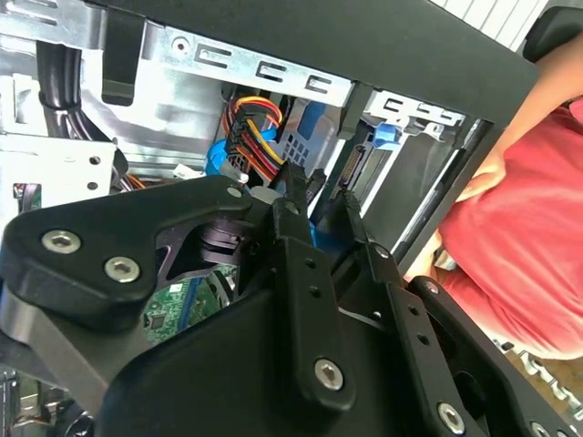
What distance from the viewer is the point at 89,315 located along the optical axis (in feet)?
0.206

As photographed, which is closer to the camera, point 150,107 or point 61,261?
point 61,261

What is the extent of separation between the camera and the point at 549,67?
0.550m

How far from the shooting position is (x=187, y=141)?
31.5 cm

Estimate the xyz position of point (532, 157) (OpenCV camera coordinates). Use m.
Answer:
(0.443, -0.108, 0.653)

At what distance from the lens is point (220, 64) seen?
0.379ft

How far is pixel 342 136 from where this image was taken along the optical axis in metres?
0.163

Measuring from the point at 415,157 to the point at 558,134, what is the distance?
1.808 ft

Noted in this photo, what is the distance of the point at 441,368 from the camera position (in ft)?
0.252

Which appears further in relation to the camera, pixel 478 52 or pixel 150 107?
pixel 150 107

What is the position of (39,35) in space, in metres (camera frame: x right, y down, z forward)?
(-0.063, -0.046, 0.090)

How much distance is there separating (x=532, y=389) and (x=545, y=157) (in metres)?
0.694

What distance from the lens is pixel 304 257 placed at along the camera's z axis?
92mm

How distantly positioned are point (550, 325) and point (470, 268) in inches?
6.77

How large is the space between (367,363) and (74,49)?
4.99 inches

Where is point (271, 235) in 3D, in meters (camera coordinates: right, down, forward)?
(-0.005, 0.005, 0.104)

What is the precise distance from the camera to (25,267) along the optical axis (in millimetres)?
60

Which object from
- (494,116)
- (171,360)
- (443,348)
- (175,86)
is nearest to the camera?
(171,360)

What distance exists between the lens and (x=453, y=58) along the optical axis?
0.537 feet

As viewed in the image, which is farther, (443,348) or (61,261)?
(443,348)

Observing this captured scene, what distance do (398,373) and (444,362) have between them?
1.1cm

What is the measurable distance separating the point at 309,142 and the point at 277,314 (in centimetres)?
15.7

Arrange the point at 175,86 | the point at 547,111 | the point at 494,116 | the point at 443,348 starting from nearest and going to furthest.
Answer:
the point at 443,348
the point at 494,116
the point at 175,86
the point at 547,111
